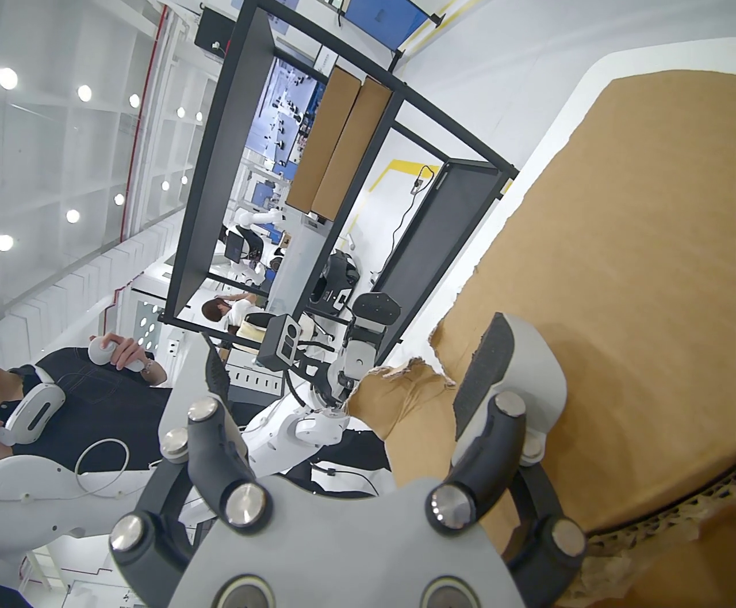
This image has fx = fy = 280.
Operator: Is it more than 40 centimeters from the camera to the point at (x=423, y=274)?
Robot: yes
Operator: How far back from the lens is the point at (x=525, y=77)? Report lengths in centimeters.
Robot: roughly 135.8 centimeters
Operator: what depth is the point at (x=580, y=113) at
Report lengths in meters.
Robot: roughly 0.323 meters
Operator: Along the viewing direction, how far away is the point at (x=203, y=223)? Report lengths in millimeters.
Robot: roughly 705 millimeters
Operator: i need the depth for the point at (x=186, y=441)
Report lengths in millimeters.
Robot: roughly 77 millimeters
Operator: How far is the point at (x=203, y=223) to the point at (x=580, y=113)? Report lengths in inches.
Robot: roughly 30.7 inches
